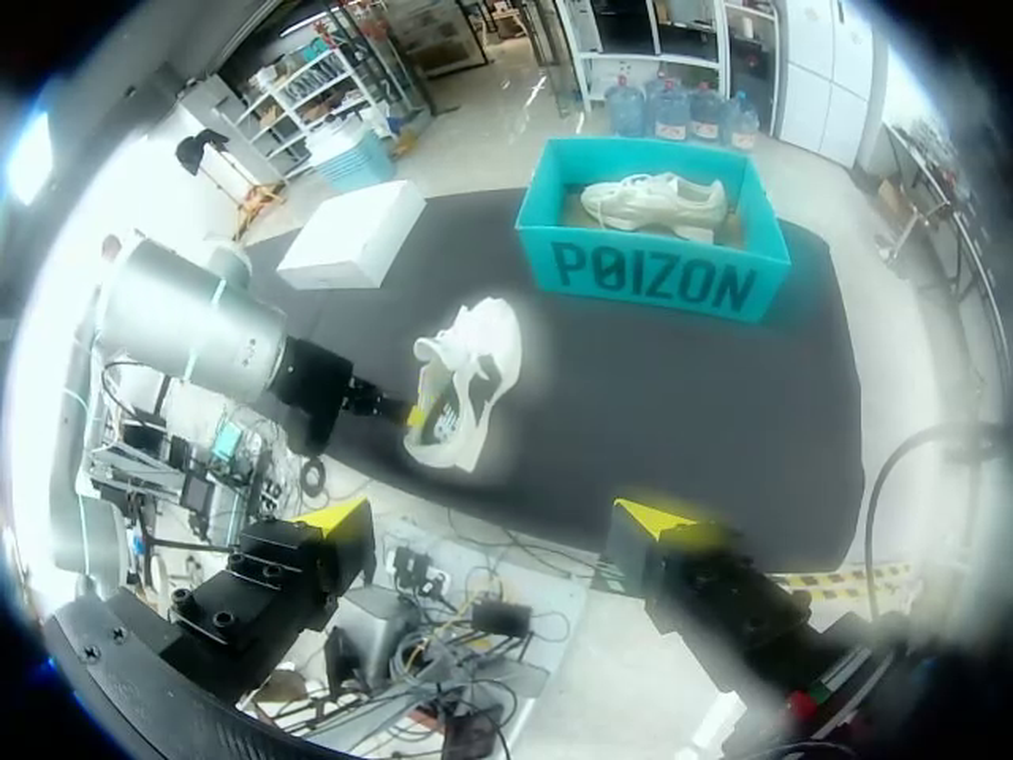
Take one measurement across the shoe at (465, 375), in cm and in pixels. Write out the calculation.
Physical size ≈ 24.7 cm
Edges: (455, 466), (473, 307)
Size in the image = √((473 − 455)² + (466 − 307)²) = 160 px
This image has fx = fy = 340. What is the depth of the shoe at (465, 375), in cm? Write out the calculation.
Distance = focal length × physical size ÷ size in the image = 340 × 24.7 ÷ 160 = 52.5 cm
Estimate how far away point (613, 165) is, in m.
0.534
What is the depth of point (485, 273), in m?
0.636
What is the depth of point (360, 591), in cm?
101.7
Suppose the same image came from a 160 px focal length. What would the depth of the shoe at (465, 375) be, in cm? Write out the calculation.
Distance = focal length × physical size ÷ size in the image = 160 × 24.7 ÷ 160 = 24.7 cm
